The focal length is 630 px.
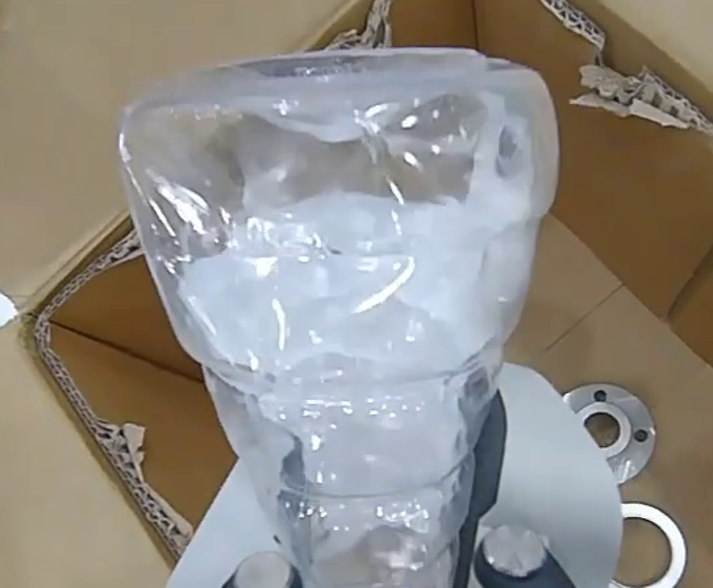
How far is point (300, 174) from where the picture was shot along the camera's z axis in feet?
0.250

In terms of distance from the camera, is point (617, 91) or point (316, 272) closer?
point (316, 272)

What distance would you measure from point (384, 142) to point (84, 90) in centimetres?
21.0

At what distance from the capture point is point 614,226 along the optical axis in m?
0.310

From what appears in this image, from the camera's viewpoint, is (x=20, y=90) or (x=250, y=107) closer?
(x=250, y=107)

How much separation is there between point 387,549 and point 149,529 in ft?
0.519

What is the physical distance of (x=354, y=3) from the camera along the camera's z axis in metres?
0.262

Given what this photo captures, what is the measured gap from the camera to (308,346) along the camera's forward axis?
7.8 cm

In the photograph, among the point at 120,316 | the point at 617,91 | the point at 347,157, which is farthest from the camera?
the point at 120,316

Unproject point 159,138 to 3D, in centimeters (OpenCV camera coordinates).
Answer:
(-2.3, -1.7, 8.0)

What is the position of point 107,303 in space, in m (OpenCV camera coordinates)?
(-0.106, 0.007, 0.280)

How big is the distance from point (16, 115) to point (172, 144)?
202 mm

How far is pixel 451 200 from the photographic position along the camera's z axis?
3.05 inches

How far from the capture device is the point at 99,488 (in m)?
0.224

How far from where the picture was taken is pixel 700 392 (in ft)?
1.044

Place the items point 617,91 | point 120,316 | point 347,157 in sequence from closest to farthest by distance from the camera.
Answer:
point 347,157, point 617,91, point 120,316

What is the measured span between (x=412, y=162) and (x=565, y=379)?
29.2 centimetres

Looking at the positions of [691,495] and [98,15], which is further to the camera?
[691,495]

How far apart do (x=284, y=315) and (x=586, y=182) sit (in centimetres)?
26.2

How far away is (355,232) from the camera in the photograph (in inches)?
3.00

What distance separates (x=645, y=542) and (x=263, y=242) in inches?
12.09

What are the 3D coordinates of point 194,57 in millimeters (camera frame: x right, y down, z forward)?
(-61, -87, 256)

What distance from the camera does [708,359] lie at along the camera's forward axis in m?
0.319
